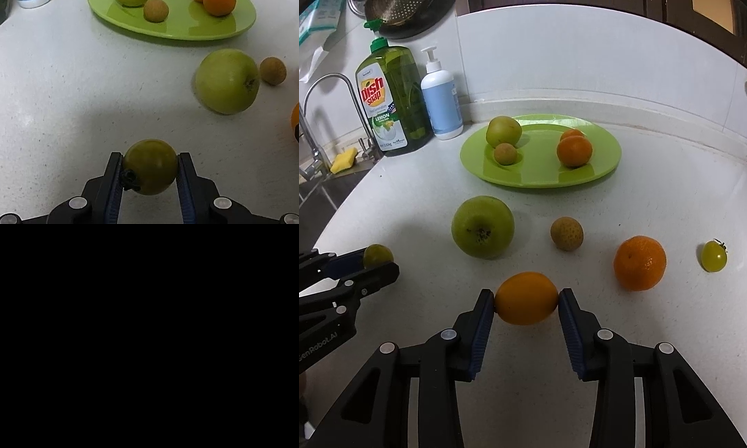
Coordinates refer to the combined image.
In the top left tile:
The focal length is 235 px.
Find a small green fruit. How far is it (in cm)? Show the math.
Location: (151, 169)
Opposite edges: (124, 171), (177, 163)
Apparent span = √((177 − 124)² + (171 − 163)²) = 54 px
Real span ≈ 2.6 cm
Depth = focal length × real span / apparent span = 235 × 2.6 / 54 = 11.3 cm
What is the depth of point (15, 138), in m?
0.156
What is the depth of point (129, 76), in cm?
20.4
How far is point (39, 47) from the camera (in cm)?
22.9
